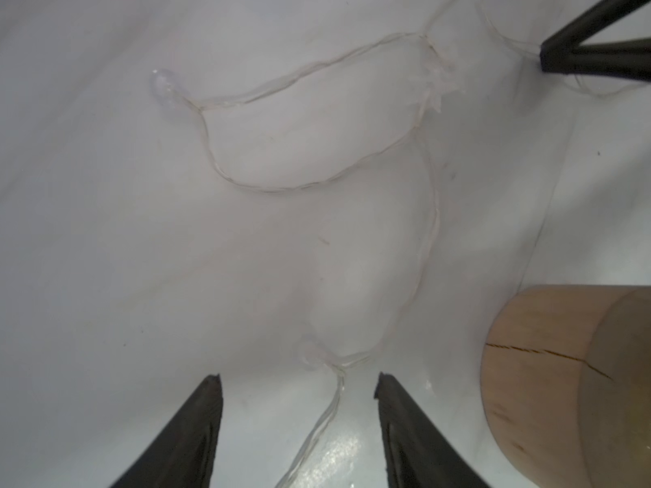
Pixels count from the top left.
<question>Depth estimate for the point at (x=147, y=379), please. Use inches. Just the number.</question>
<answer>4.6</answer>
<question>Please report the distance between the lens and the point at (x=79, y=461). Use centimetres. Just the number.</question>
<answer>10.8</answer>
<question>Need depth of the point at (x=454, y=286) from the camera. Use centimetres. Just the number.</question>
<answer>16.4</answer>
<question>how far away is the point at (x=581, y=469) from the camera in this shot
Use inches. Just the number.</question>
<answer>4.6</answer>
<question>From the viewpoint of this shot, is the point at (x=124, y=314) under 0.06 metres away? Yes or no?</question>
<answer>no</answer>
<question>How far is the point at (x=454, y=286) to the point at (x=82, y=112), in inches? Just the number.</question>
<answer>8.3</answer>
